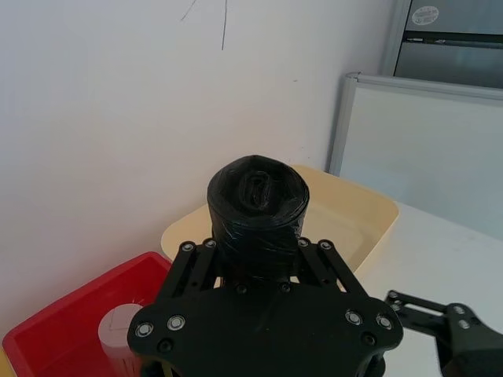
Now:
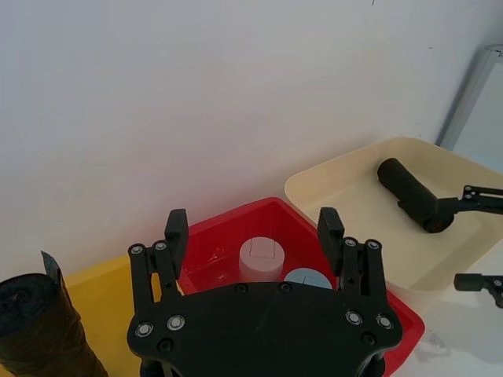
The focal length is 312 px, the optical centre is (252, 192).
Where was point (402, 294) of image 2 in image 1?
hidden
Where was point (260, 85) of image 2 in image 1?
[113, 139]
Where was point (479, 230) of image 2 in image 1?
[362, 243]
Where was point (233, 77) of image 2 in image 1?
[76, 136]
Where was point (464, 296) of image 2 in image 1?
hidden
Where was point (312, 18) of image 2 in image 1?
[158, 68]
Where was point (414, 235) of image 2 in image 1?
hidden
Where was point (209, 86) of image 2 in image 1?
[46, 150]
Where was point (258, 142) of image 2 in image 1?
[127, 196]
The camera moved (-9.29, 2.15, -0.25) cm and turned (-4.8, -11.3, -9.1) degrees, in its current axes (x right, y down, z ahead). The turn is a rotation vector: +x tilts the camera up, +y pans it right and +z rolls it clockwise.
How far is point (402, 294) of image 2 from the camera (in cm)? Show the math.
In image 1: hidden, so can't triangulate
Depth by eye ≈ 32.5 cm
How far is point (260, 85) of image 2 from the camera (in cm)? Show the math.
In image 1: (113, 139)
Lens distortion: small
Without the rotation = (113, 139) rotated by (4.8, 11.3, 9.1) degrees = (191, 100)
Disparity in x = 191 - 260 = -69 px
Pixels from centre = 191 - 252 = -61 px
Depth = (focal length · move right - pixels from centre · move ahead) / disparity = (312 · (-9.29) - (-61) · (-0.25)) / (-69) = (-2898.48 - 15.25) / (-69) = -2913.73 / (-69) = 42.2 cm
